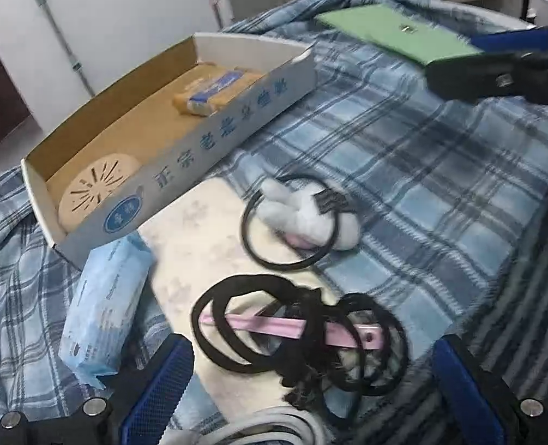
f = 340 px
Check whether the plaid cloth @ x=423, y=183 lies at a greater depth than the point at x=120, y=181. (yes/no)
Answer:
no
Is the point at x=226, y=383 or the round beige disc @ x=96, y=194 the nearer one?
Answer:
the point at x=226, y=383
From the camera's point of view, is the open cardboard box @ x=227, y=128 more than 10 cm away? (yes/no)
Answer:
yes
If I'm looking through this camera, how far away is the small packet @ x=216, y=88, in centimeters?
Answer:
28 cm
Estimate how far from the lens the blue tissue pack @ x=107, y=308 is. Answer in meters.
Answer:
0.15 m
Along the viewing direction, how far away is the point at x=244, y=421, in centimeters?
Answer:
11 cm
